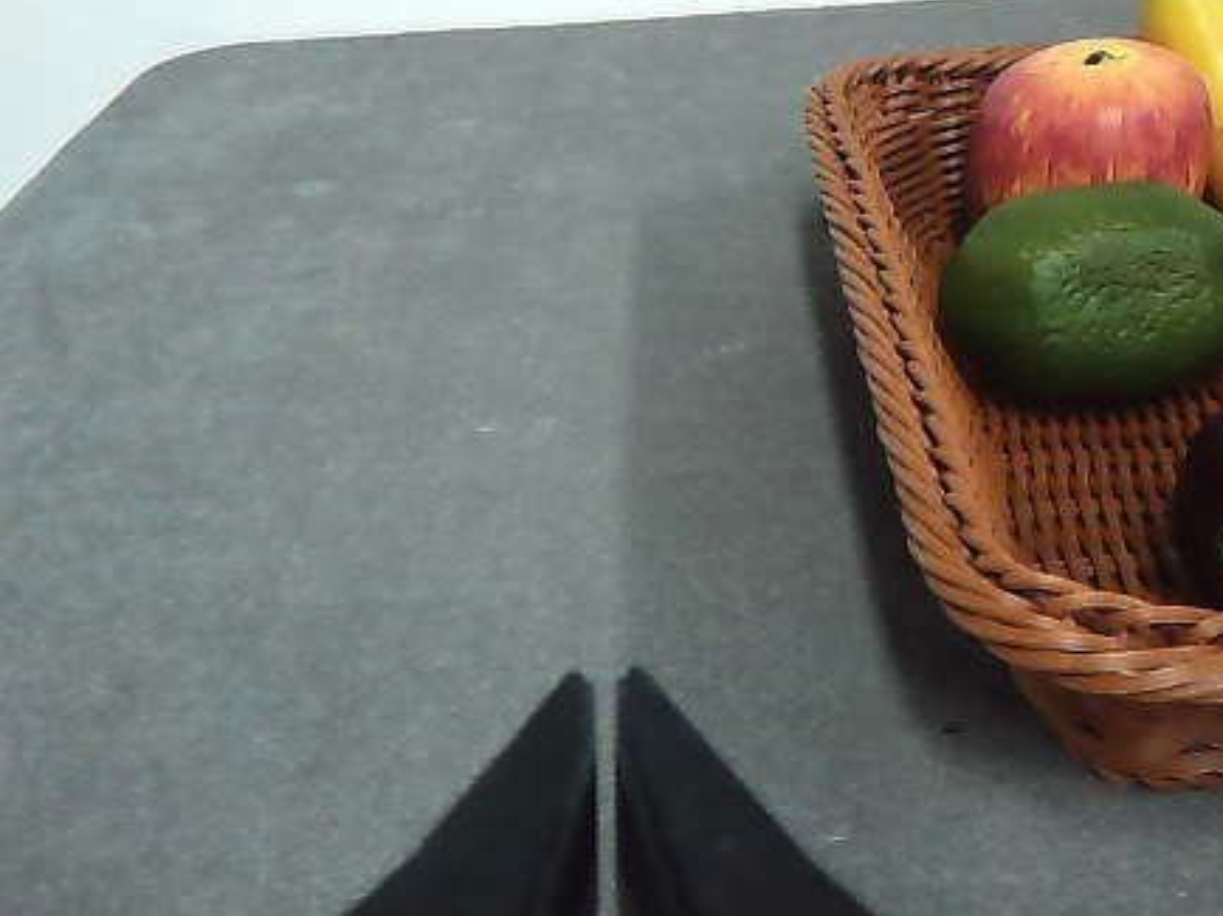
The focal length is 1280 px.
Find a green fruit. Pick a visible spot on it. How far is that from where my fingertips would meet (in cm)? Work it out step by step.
Where the fingertips would meet: pixel (617, 709), depth ~ 12.3 cm
Green fruit: pixel (1097, 288), depth ~ 31.5 cm
Ahead = object depth - fingertip depth = 31.5 - 12.3 = 19.2 cm
Right of the fingertips ~ 11.9 cm
Down from the fingertips ~ -5.7 cm
Total distance = sqrt(ahead**2 + right**2 + down**2) = sqrt(19.2**2 + 11.9**2 + (-5.7)**2) = 23.3 cm
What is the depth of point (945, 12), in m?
0.681
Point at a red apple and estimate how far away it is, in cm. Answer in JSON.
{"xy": [1089, 111], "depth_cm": 36.0}
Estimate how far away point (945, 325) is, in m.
0.342
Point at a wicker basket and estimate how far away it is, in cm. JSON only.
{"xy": [1032, 511], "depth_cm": 30.9}
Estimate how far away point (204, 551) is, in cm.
33.5
